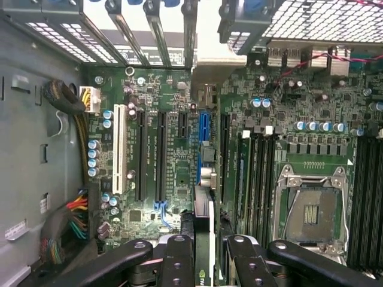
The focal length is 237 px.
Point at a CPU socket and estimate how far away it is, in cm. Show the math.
Position in the image: (311, 209)
Opposite edges: (274, 203), (344, 206)
Apparent size = √((344 − 274)² + (206 − 203)²) = 70 px
Physical size ≈ 7.5 cm
Depth = focal length × physical size / apparent size = 237 × 7.5 / 70 = 25.4 cm
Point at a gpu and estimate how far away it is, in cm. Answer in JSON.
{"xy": [203, 224], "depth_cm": 12.8}
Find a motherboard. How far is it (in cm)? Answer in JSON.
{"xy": [179, 173], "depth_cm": 24.0}
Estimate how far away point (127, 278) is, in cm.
9.1
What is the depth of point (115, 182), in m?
0.227
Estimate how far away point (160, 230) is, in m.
0.242
